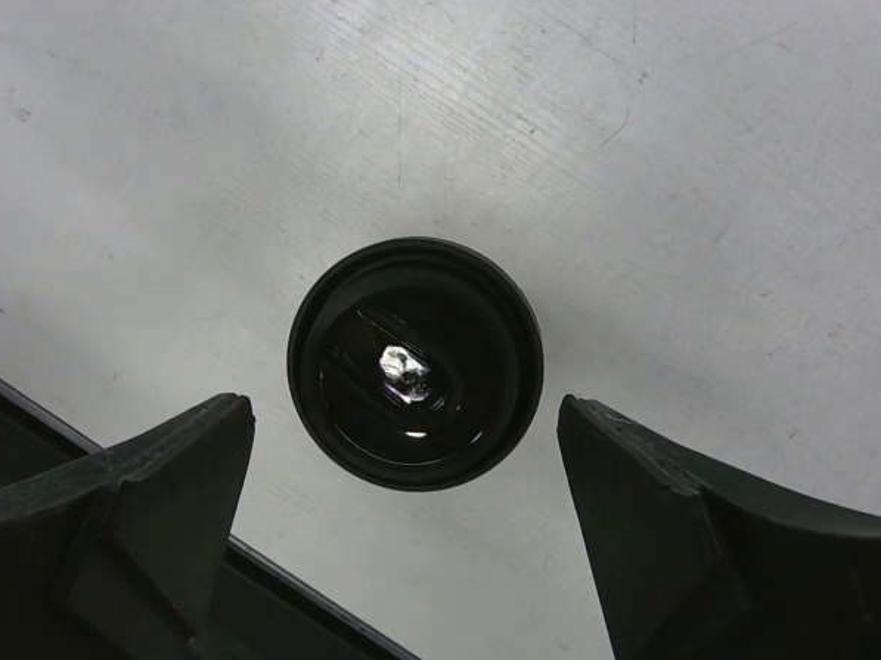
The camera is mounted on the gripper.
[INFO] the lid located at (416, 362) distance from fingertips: 3.7 centimeters
